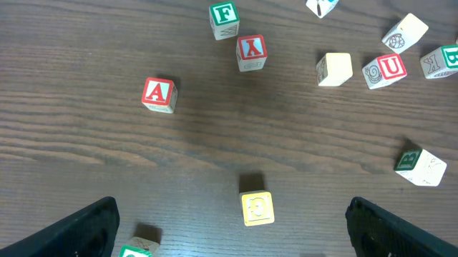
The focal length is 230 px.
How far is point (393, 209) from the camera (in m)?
0.268
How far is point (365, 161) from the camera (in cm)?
27.7
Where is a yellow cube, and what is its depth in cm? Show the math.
Pixel: (256, 200)
Endpoints: (255, 191), (259, 224)
Apparent size = √((259 - 255)² + (224 - 191)²) = 33 px
True size ≈ 3.2 cm
Depth = focal length × true size / apparent size = 230 × 3.2 / 33 = 22.3 cm
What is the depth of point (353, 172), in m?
0.274
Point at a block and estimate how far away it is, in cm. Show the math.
Pixel: (406, 33)
Endpoints: (396, 25), (414, 43)
Apparent size = √((414 - 396)² + (43 - 25)²) = 25 px
True size ≈ 3.2 cm
Depth = focal length × true size / apparent size = 230 × 3.2 / 25 = 29.4 cm
